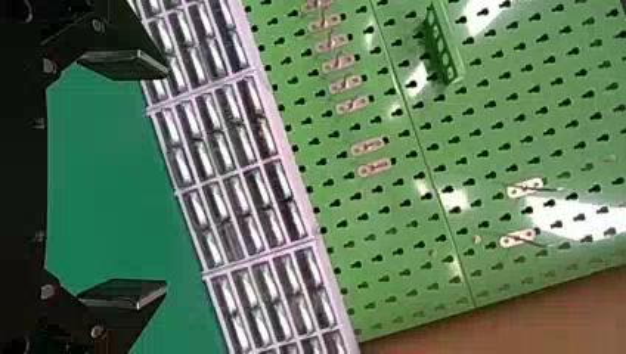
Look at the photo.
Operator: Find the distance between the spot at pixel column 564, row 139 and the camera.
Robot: 68.9 cm
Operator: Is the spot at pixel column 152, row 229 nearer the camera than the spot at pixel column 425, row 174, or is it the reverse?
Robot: the spot at pixel column 152, row 229
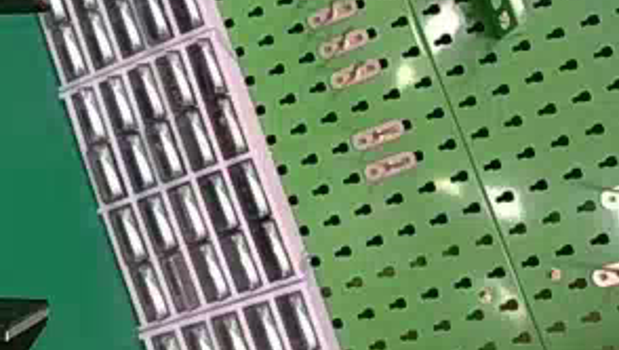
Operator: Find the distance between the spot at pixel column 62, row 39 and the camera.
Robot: 56.4 cm
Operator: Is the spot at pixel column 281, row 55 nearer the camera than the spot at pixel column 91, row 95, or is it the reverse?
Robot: the spot at pixel column 91, row 95
